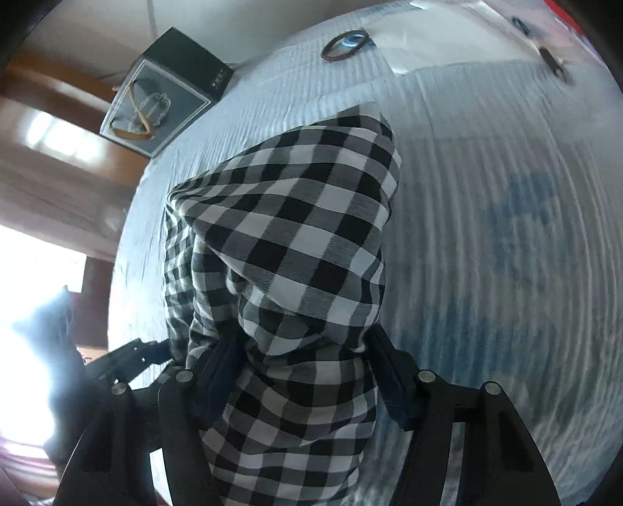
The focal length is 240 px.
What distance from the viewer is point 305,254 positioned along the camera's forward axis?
85 millimetres

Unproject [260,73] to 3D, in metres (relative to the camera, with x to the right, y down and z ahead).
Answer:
(-0.070, -0.293, 0.275)

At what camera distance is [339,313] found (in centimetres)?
8.7

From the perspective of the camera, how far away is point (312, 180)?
8.9cm

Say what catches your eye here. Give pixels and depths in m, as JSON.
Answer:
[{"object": "garment", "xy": [295, 241], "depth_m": 0.085}]

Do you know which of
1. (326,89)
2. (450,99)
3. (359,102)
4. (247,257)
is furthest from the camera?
(326,89)

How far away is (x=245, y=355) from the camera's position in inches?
3.83

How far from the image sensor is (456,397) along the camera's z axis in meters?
0.062

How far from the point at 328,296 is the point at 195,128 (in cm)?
43.3

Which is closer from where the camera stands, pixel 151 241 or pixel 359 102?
pixel 359 102

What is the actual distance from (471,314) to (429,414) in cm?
5.9

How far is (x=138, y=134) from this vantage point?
1.163ft

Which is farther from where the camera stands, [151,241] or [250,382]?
[151,241]

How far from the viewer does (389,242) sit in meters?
0.124

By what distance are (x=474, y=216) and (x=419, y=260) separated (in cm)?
3.8

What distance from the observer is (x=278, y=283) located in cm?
8.2

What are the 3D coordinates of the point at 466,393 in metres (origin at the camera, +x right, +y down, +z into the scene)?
(0.057, 0.045, 0.062)

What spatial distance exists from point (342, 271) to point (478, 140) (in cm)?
11.8
